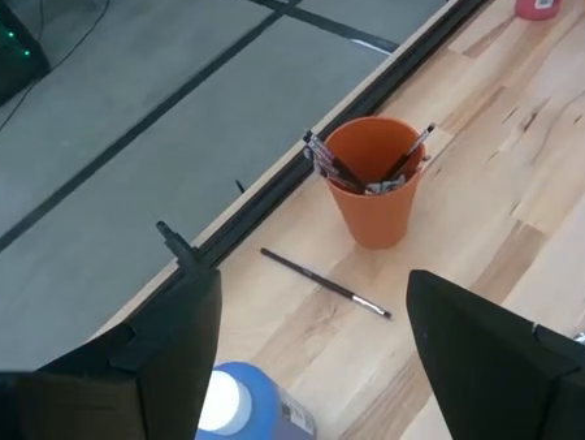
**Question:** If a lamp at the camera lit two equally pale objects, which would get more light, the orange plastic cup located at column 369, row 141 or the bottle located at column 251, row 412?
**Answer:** the bottle

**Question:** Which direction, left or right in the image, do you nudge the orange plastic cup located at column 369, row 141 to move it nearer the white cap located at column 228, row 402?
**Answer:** left

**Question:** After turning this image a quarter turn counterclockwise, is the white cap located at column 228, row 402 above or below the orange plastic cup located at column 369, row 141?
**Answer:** below

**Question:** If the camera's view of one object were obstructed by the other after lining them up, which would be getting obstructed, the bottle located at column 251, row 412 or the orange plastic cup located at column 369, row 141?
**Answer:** the orange plastic cup

